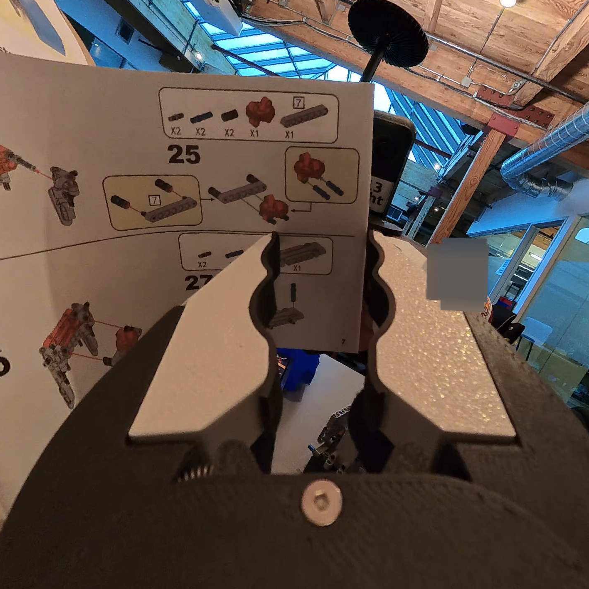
Distance of the spot at pixel column 178, row 128 from camera < 62 millimetres?
A: No
B: Yes
A: No
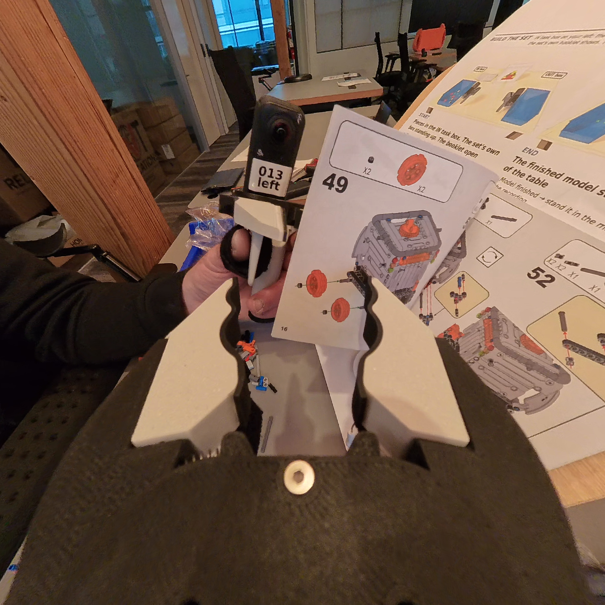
Distance of the wooden post near column 65, row 164 from camera < 1300 millimetres?
A: Yes
B: No
A: Yes
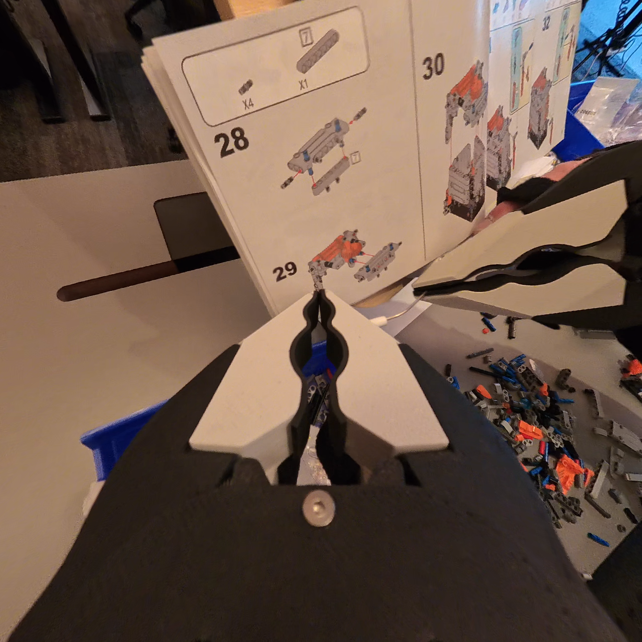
Distance of the booklet near column 312, row 174 from camera < 60 millimetres?
A: Yes
B: No
B: No
